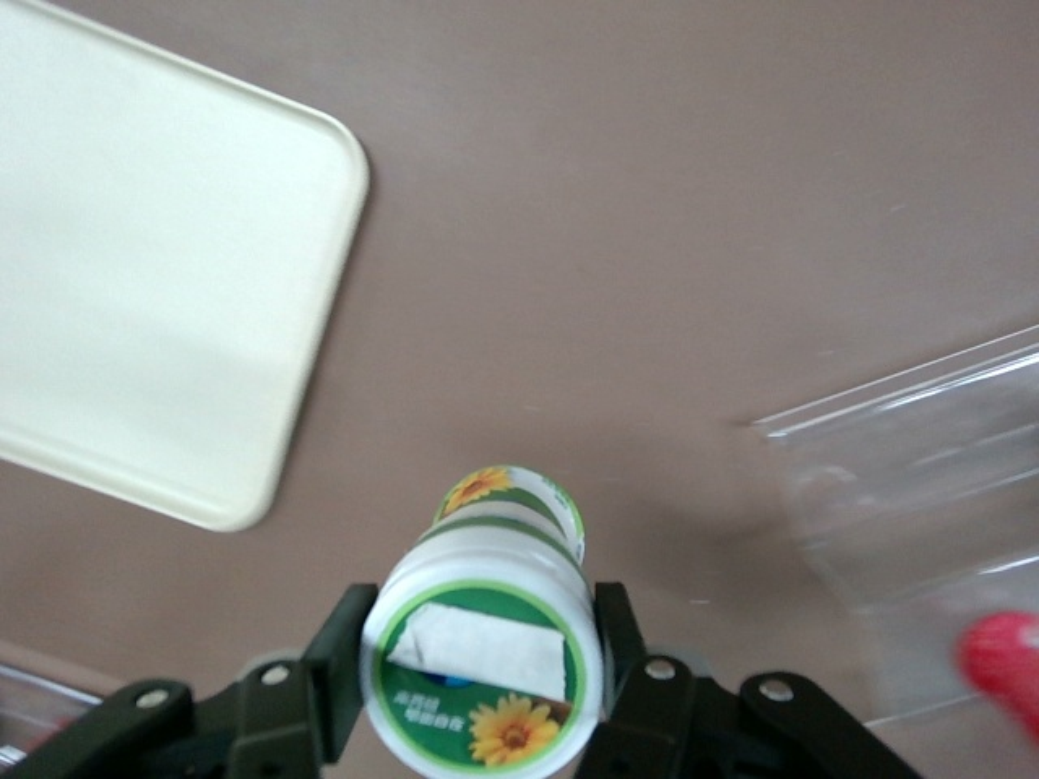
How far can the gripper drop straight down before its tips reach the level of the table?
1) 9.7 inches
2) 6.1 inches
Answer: 1) 9.7 inches
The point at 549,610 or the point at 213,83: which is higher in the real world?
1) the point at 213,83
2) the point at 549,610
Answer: 2) the point at 549,610
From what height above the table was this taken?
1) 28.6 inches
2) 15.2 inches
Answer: 2) 15.2 inches
